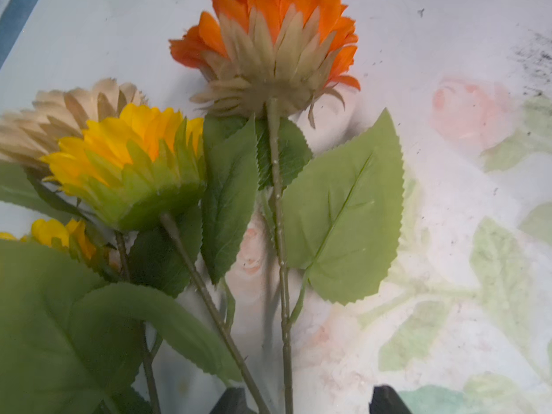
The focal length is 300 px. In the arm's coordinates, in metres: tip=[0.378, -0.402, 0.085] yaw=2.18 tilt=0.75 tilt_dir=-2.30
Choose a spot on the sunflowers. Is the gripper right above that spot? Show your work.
Sunflowers: pixel (274, 44)
Where the gripper would land: (334, 354)
Gap right in the picture ≈ -0.012 m
Gap up in the picture ≈ 0.119 m
Picture right, in the arm's axes = (cos(yaw), sin(yaw)) = (cos(2.18), sin(2.18)) = (-0.572, 0.820)
Picture up, in the arm's axes = (-sin(yaw), cos(yaw)) = (-0.820, -0.572)
Move = gap right * picture right + gap up * picture up = -0.012 * (-0.572, 0.820) + 0.119 * (-0.820, -0.572) = (-0.091, -0.078) m
New position = tip + move = (0.378, -0.402) + (-0.091, -0.078) = (0.287, -0.480) m
Distance to move = sqrt((-0.091)^2 + (-0.078)^2) = 0.120 m
Lined up (within 0.02 m)? 0.120 >= 0.02, so no
